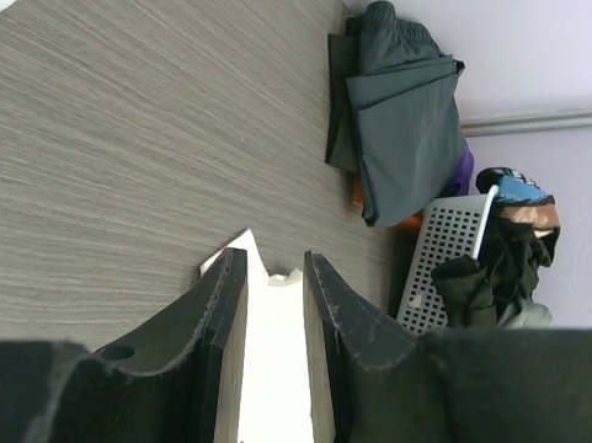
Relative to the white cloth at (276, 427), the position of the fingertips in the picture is higher.
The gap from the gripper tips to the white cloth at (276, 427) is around 0.368 metres.
